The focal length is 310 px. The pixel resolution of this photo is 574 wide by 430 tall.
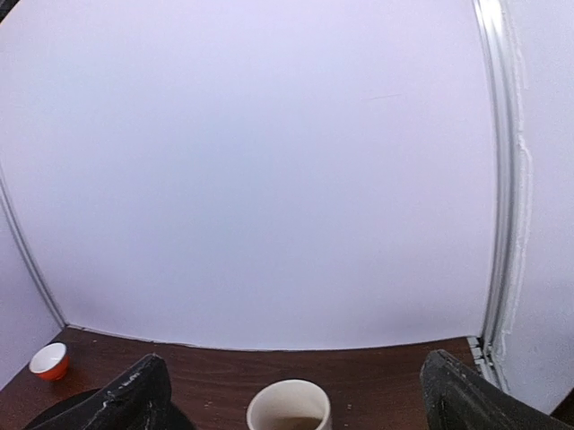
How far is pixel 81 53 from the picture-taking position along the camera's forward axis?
0.443 m

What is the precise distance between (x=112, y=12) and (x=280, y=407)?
68.4 centimetres

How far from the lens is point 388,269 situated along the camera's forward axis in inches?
18.55

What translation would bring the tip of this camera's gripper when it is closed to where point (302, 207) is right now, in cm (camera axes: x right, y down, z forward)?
(1.6, -6.2, 37.5)

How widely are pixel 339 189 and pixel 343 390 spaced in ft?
1.086

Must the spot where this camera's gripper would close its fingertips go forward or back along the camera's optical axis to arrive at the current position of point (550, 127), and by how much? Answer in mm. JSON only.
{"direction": "forward", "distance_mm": 162}

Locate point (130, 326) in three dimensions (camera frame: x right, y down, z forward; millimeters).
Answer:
(-412, 293, 670)

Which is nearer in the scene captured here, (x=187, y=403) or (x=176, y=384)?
(x=187, y=403)

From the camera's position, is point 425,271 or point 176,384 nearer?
point 425,271

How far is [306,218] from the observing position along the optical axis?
47.2 cm

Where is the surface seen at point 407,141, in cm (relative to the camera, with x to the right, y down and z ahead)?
(16.4, -10.0, 40.0)

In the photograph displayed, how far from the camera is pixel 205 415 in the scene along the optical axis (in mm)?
433

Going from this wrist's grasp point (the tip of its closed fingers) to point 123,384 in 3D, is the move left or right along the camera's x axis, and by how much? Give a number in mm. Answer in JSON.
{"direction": "left", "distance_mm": 50}

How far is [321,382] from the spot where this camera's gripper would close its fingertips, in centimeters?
45.2

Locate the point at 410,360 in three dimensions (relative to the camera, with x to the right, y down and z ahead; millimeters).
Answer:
(211, 262, 467)

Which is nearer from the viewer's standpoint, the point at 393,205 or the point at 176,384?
the point at 393,205

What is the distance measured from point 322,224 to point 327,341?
241mm

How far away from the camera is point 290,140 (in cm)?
43.4

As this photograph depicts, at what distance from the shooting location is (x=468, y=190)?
0.401 meters

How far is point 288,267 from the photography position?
0.508 meters

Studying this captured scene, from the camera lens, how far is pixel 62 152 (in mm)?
535

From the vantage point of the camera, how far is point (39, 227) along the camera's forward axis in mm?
642

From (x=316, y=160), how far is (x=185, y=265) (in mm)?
321

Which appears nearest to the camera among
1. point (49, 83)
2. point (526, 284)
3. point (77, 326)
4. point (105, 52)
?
point (526, 284)

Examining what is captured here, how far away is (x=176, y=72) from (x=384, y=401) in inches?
24.33

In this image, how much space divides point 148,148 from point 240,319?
366 mm

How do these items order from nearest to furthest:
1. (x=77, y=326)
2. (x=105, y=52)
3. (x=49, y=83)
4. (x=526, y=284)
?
(x=526, y=284) < (x=105, y=52) < (x=49, y=83) < (x=77, y=326)
